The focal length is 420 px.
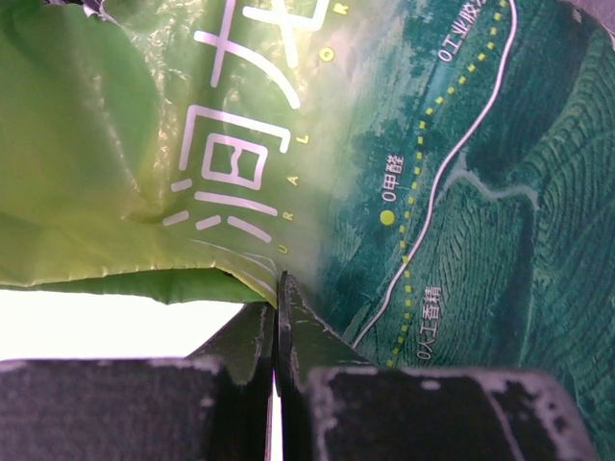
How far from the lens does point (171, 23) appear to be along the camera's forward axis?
0.139 m

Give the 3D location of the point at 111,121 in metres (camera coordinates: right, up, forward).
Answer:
(-0.068, 0.038, 0.141)

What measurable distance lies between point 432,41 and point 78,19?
12.3 cm

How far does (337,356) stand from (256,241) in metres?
0.067

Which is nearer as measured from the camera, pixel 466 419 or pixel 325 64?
pixel 466 419

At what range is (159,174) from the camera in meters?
0.137

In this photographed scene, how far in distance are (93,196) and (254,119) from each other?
2.46 inches

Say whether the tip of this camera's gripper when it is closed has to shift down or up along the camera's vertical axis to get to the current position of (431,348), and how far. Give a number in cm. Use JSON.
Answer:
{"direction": "down", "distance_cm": 1.8}

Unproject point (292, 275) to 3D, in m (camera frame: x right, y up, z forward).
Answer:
(-0.005, -0.015, 0.139)

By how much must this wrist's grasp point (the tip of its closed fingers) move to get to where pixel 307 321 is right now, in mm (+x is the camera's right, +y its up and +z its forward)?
(10, -3, -49)

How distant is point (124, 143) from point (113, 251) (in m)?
0.038

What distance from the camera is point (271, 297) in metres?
0.121

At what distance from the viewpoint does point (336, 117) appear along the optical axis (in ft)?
0.460

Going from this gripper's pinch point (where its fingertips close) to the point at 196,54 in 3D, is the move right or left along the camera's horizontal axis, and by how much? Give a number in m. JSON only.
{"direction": "left", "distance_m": 0.027}

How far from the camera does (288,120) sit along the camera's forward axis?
0.140 m

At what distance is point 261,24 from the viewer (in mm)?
139

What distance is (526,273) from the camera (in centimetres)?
13.4

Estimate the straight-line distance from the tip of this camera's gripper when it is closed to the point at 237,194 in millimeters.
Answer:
35

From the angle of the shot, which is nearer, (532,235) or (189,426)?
(189,426)

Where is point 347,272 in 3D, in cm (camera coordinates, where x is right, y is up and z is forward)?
(1.3, -1.3, 13.5)

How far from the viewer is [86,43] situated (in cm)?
14.1

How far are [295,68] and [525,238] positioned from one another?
93 mm

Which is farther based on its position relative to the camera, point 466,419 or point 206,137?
point 206,137

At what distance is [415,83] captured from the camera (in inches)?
5.44
